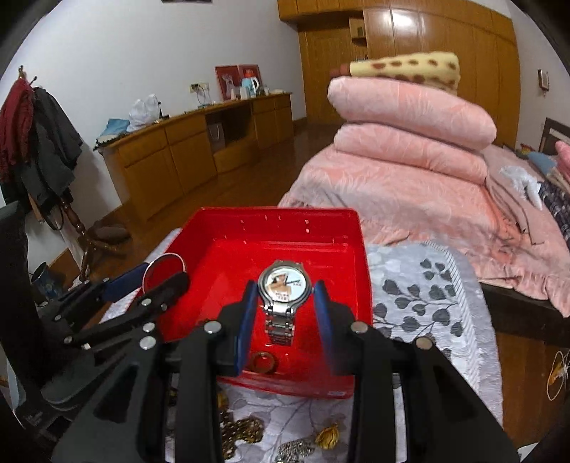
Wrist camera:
**Which of the two, the spot at (171, 101) or the spot at (276, 253), is further from the camera? Tell me briefly.**
The more distant is the spot at (171, 101).

**Give the 3D distance separating the spot at (381, 173) and the spot at (182, 225). Tell me briefly.**
Somewhere around 118.5 centimetres.

**Checking: how far is the spot at (182, 225) from my camera right now? Tell me briefly.**
Close to 130.2 centimetres.

**What depth does the camera see the spot at (381, 173) at? Tell me briefly.**
Estimated at 65.7 centimetres.

**Depth of the spot at (263, 137) from the viewer? Tell me briefly.**
Depth: 216.4 centimetres.

**Find the distance between the spot at (418, 357) and the camera. Tell me briefly.**
Looks like 5.5 centimetres.

